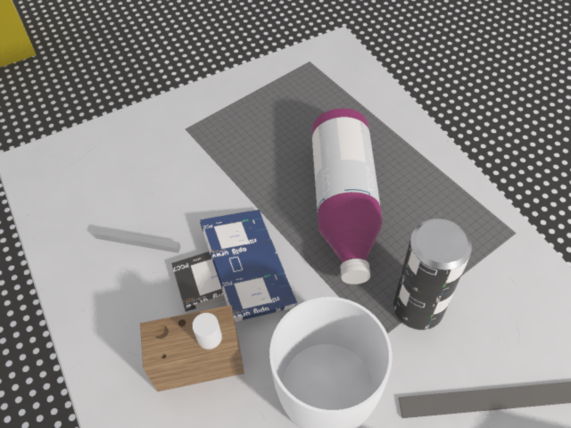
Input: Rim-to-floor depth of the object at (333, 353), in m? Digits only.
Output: 0.090
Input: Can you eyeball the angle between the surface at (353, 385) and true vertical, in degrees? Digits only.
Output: 90
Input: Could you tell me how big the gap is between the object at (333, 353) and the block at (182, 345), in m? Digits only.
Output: 0.032
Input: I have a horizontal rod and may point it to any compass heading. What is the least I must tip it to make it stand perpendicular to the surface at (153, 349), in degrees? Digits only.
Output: 90
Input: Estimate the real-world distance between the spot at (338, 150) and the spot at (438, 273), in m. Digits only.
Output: 0.211
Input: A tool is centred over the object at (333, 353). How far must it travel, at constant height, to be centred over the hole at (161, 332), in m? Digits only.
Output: 0.159
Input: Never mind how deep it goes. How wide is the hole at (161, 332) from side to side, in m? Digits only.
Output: 0.014
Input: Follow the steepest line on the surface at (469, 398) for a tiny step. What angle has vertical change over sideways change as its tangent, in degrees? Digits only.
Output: 0
